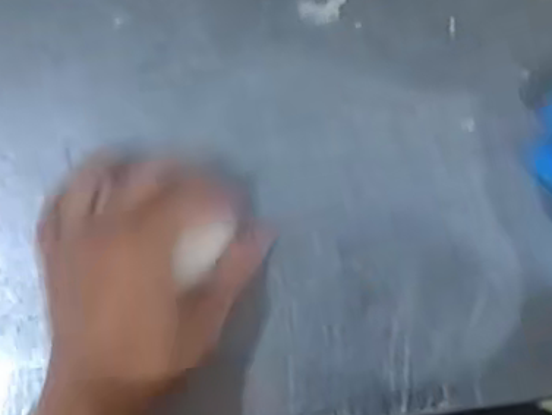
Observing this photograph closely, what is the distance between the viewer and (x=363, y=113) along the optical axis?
1.532ft

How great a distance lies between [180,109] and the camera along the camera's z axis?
1.562 feet

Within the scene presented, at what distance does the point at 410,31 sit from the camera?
46.6 cm

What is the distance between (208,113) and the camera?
1.559ft

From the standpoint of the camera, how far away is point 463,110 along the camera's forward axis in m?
0.463

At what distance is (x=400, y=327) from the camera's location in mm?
461

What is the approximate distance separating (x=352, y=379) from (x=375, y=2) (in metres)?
0.194

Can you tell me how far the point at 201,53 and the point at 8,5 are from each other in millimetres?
115

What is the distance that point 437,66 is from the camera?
465 millimetres

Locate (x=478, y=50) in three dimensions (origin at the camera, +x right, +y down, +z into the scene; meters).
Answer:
(0.102, -0.081, 0.464)

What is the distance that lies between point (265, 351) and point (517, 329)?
0.125 m

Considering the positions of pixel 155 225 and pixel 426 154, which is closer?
pixel 155 225

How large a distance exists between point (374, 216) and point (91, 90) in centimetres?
16.8

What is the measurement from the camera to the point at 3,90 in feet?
1.585

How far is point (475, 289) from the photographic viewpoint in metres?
0.460

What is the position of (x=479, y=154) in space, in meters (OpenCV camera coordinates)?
(0.101, -0.027, 0.461)

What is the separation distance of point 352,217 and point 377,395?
3.55 inches

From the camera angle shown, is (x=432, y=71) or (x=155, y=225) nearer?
(x=155, y=225)

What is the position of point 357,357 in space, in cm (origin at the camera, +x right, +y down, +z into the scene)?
(4.0, 7.5, 46.2)

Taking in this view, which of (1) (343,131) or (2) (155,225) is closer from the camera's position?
(2) (155,225)

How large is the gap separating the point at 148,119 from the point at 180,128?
1.9 centimetres
